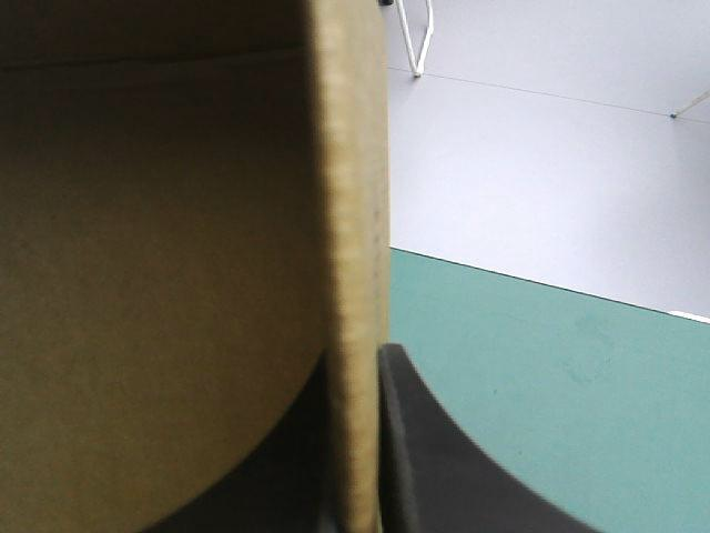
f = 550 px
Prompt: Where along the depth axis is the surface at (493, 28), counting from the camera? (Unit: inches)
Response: 42.3

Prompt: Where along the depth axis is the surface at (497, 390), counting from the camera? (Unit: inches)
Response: 20.3

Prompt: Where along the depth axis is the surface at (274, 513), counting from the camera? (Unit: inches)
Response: 2.5

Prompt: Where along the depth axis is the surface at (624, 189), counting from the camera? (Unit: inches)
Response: 31.5

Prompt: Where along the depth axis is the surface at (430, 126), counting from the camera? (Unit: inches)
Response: 35.3

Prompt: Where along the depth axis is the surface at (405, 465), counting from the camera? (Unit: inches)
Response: 2.9

